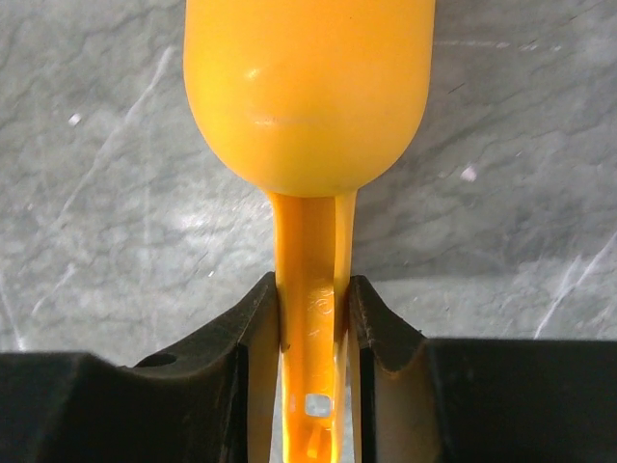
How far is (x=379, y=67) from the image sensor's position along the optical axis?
9.0 cm

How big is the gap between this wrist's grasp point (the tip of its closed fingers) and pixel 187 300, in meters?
0.064

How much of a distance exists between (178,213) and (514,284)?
125 millimetres

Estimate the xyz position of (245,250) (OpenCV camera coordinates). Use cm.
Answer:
(-2.4, 0.7, 16.1)

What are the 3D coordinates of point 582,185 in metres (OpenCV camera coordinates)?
(0.085, -0.014, 0.123)

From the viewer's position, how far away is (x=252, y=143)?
0.320 feet

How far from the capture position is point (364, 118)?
93 mm

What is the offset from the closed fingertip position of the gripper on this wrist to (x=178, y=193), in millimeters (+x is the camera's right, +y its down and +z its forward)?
(-51, -32, 6)

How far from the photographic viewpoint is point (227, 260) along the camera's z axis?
16.6 cm

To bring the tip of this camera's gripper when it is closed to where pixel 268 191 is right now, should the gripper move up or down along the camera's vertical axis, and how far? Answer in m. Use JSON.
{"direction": "up", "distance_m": 0.029}

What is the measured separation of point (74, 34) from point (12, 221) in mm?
88

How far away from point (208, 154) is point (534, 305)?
0.128 m

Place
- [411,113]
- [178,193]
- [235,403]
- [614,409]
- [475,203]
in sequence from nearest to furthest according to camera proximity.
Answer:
[614,409] → [235,403] → [411,113] → [475,203] → [178,193]

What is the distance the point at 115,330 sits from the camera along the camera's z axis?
200 millimetres

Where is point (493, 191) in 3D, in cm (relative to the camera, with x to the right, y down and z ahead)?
(5.9, -1.3, 13.0)

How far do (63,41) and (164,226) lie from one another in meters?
0.068

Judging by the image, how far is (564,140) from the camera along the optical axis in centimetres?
11.8

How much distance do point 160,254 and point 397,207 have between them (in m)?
0.096

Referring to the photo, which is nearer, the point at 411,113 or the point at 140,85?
the point at 411,113

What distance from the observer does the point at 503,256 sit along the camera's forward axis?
0.460 feet

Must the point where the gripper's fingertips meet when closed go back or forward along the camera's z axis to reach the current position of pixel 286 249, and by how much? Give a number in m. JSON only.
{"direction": "back", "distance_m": 0.028}

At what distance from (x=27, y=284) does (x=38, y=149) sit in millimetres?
71

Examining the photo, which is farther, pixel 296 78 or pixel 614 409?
pixel 296 78

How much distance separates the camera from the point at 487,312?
153mm

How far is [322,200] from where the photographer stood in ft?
0.374

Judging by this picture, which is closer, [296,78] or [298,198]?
[296,78]

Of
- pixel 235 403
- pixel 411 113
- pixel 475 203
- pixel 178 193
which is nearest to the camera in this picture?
pixel 235 403
